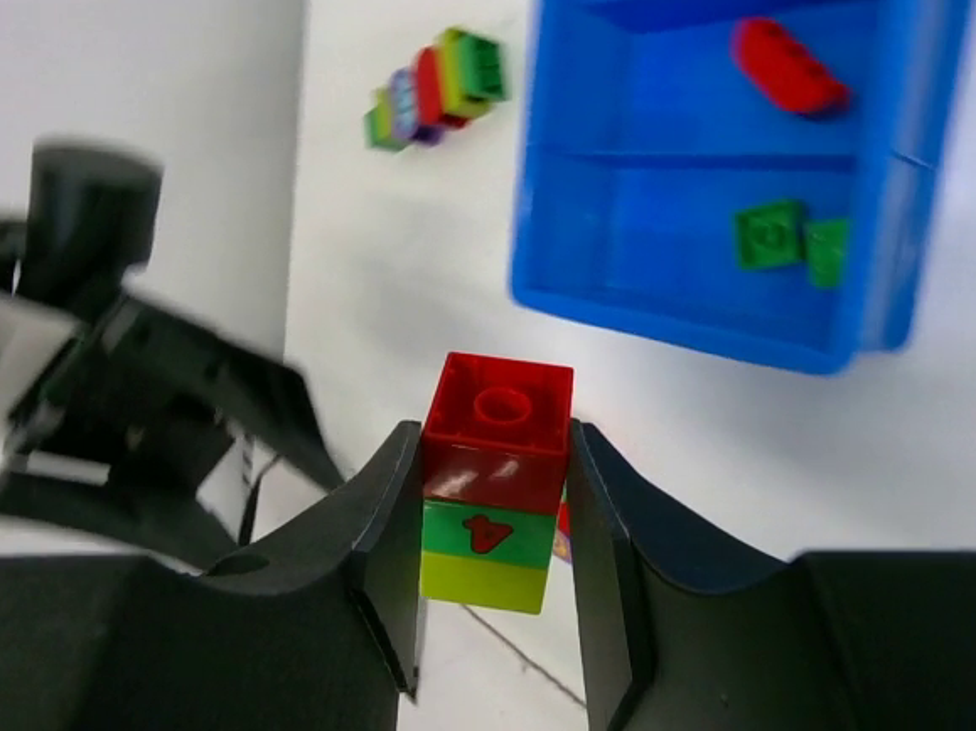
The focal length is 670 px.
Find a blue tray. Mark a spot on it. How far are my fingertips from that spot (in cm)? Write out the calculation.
Where the fingertips would meet: pixel (498, 431), depth ≈ 14.9 cm
Blue tray: pixel (658, 174), depth ≈ 40.9 cm
Forward = object depth - fingertip depth = 40.9 - 14.9 = 26.0 cm
Right of the fingertips ≈ 9.3 cm
Down from the fingertips ≈ -12.1 cm
Total distance = √(forward² + right² + down²) = √(26.0² + 9.3² + (-12.1)²) = 30.1 cm
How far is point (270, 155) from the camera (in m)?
0.846
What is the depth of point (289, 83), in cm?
83.7
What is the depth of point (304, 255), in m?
0.772
